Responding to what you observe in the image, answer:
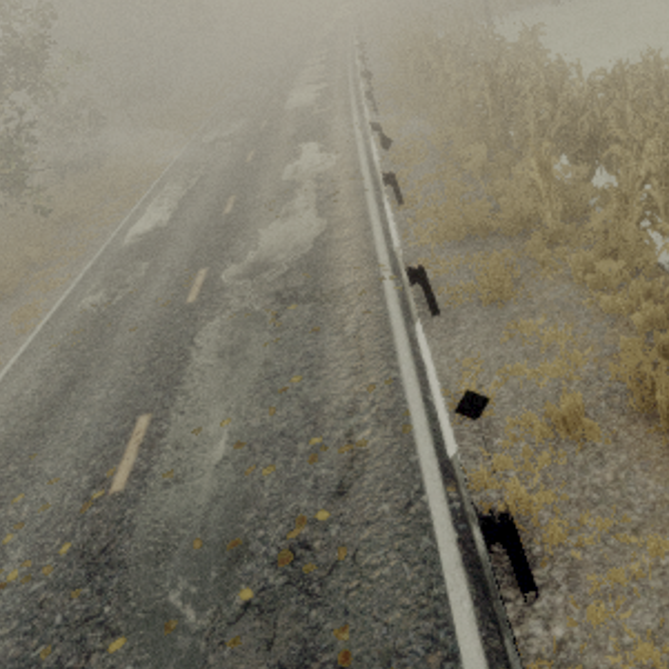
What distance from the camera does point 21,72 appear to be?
79.6ft

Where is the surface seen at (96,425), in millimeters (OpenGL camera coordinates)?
(-3208, -1148, -10909)

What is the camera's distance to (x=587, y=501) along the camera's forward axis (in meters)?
6.61

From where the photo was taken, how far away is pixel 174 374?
11371 mm

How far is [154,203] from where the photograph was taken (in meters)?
22.2

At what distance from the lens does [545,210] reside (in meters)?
11.6

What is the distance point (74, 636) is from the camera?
24.5 feet

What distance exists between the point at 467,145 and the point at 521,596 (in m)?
11.9

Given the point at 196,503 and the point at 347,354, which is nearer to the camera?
the point at 196,503

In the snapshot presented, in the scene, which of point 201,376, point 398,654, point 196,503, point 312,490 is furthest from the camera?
point 201,376

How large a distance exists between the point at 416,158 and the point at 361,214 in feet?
11.0

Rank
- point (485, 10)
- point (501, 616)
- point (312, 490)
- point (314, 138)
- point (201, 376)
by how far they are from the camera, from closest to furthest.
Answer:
point (501, 616) → point (312, 490) → point (201, 376) → point (314, 138) → point (485, 10)

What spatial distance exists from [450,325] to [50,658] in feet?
18.7

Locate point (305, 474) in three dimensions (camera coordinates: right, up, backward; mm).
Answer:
(-248, -1439, -8196)

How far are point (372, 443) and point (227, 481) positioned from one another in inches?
65.5

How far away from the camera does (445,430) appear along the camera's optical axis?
6.75 metres

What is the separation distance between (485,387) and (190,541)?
11.7 ft

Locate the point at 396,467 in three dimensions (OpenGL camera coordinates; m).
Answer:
(0.70, -1.34, -7.77)

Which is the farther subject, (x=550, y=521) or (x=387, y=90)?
(x=387, y=90)

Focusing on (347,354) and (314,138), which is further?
(314,138)

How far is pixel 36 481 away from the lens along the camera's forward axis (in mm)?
10223
